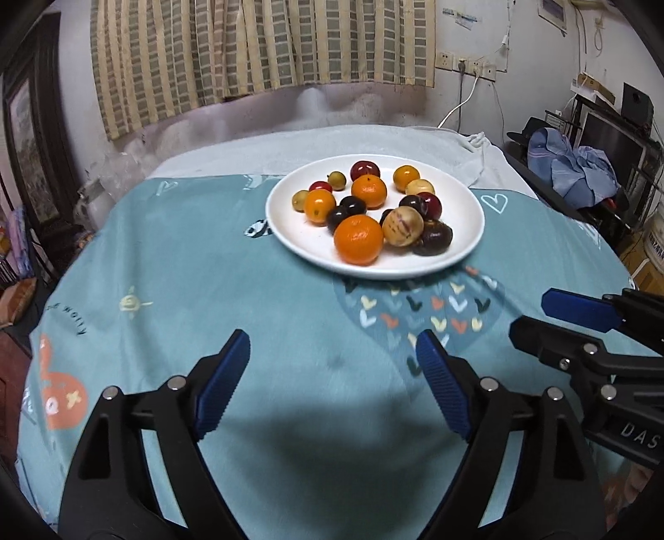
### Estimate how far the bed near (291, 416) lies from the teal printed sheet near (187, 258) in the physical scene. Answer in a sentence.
I get 0.217 m.

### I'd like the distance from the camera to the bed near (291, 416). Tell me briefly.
Somewhere near 0.153 m.

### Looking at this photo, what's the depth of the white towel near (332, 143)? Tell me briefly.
Close to 0.502 m.

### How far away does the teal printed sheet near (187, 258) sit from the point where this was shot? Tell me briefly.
0.270 m, roughly.

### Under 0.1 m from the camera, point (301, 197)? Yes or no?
no

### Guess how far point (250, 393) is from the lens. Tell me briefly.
Estimated at 0.164 m.

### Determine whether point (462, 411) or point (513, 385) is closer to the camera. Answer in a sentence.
Point (462, 411) is closest.

